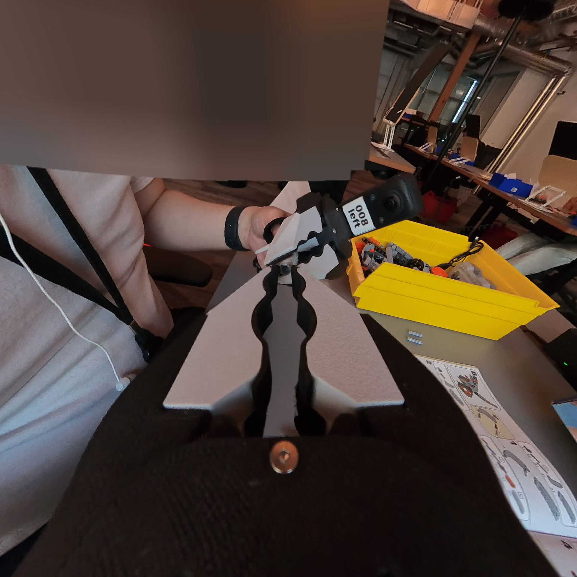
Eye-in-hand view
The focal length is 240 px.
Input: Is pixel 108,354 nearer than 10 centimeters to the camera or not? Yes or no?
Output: no
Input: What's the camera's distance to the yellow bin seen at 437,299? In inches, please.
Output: It's 14.7 inches away.
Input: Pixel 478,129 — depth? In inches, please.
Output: I'd estimate 103.2 inches.
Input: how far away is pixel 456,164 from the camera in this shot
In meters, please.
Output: It's about 2.920 meters away.
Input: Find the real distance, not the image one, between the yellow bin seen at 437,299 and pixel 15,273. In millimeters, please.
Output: It comes to 469 millimeters.
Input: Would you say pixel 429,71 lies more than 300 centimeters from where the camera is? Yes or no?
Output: no
